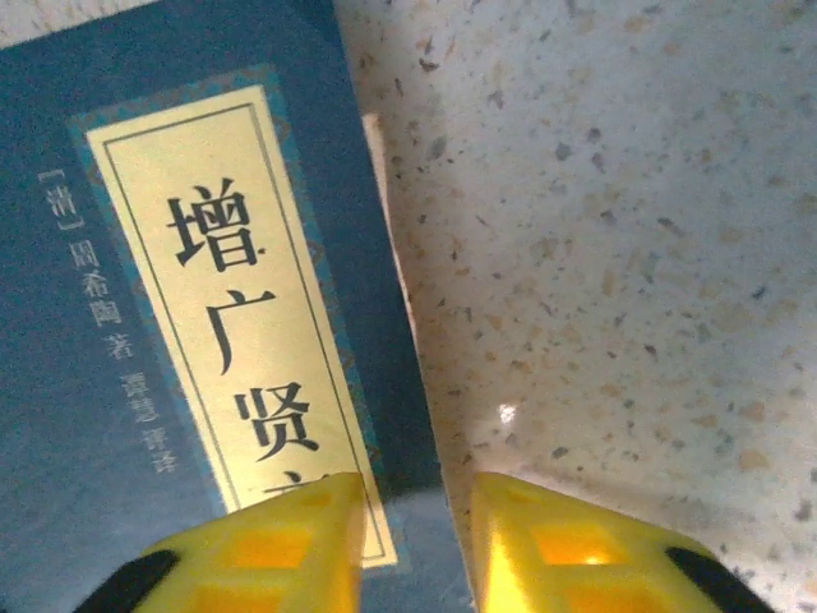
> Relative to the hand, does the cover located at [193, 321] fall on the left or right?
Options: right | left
left
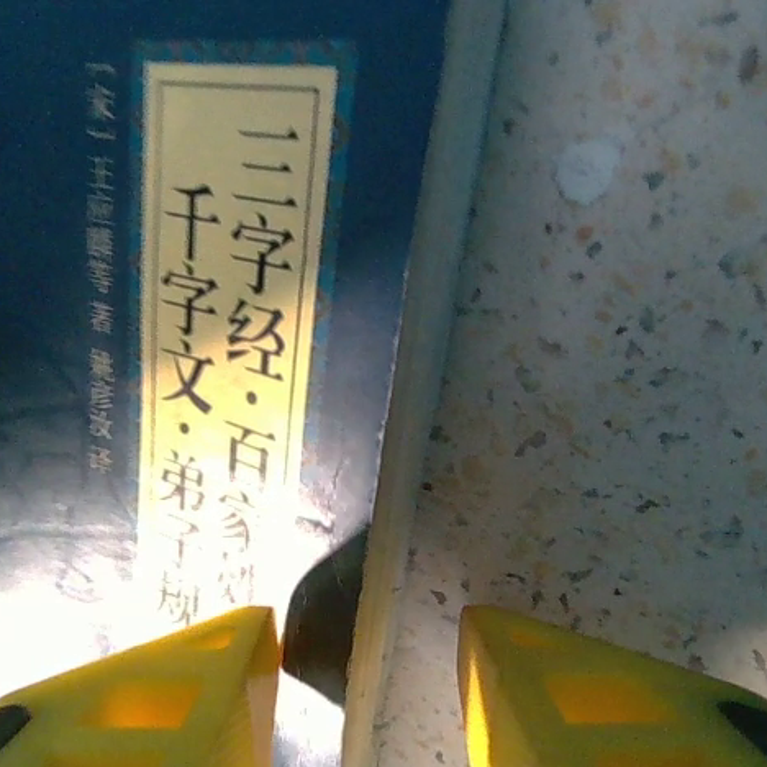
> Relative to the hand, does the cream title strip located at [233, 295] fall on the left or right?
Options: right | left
left
